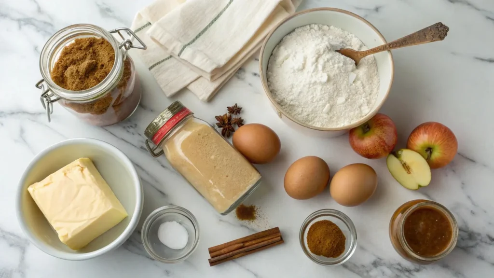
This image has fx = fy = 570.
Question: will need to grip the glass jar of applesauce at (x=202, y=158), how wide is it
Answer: 64 millimetres

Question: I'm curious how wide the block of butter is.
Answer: 79 millimetres

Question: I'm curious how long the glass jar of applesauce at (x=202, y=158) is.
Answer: 140 millimetres

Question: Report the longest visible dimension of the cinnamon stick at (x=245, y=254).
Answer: 92 millimetres

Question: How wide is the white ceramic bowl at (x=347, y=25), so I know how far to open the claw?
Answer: 155 millimetres

